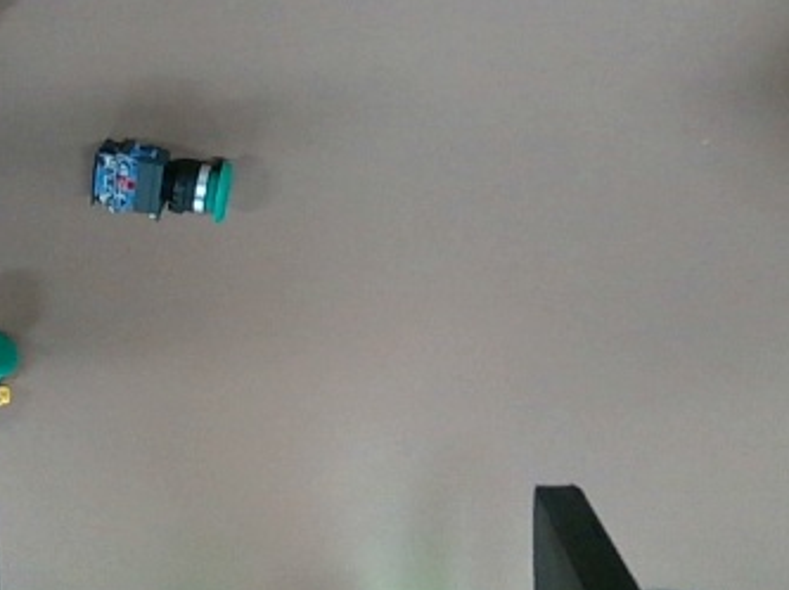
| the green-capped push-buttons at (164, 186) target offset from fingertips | Left: 7.9 cm, up: 0.7 cm and forward: 37.4 cm. |
